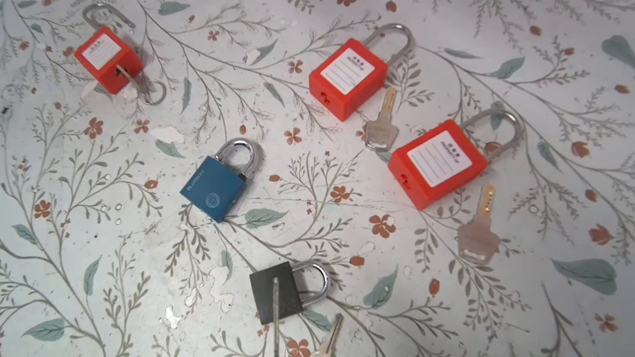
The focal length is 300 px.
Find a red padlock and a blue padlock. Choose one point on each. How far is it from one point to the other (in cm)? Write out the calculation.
Red padlock: at (347, 78), depth ~ 21.9 cm
Blue padlock: at (214, 189), depth ~ 21.6 cm
Gap across the image ~ 12.4 cm
Depth gap = 21.9 - 21.6 = 0.3 cm
Straight-line distance = sqrt(gap across the image**2 + depth gap**2) = sqrt(12.4**2 + 0.3**2) = 12.4 cm
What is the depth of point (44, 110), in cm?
28.1
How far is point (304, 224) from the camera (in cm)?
21.4
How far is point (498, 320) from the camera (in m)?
0.180
